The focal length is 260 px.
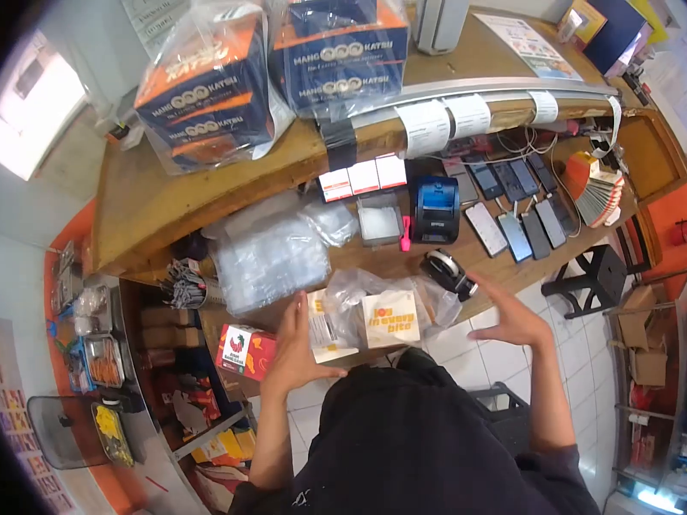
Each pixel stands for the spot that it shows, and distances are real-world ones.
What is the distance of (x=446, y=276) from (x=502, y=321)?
26.9cm

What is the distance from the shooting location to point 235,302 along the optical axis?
71.5 centimetres

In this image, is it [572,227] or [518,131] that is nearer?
[572,227]

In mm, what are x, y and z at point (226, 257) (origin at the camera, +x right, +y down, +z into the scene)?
(-356, 0, 746)

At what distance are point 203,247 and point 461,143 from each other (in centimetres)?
88.3

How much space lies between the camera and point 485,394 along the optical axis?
1.10 m

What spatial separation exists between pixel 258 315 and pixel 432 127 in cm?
64.3

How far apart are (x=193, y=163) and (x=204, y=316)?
51.5 centimetres

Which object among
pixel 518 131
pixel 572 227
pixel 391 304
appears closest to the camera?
pixel 391 304

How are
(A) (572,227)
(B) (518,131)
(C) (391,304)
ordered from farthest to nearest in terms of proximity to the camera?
(B) (518,131), (A) (572,227), (C) (391,304)

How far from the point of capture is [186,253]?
67.5 cm

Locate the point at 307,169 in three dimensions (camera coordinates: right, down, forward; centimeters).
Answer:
(-5.6, -13.2, 38.1)

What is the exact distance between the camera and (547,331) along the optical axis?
302mm

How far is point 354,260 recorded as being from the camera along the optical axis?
73.2cm

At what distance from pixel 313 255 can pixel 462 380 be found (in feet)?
3.96

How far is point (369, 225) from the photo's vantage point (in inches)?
28.27

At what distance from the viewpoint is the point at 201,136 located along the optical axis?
316 millimetres

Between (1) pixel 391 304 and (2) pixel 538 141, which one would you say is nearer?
(1) pixel 391 304

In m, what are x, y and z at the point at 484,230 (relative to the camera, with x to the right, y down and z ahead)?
(0.415, -0.080, 0.698)

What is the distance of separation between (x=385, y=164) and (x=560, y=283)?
1.39m

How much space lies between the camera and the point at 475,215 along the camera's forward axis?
2.325 feet

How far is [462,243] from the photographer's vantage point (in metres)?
0.69
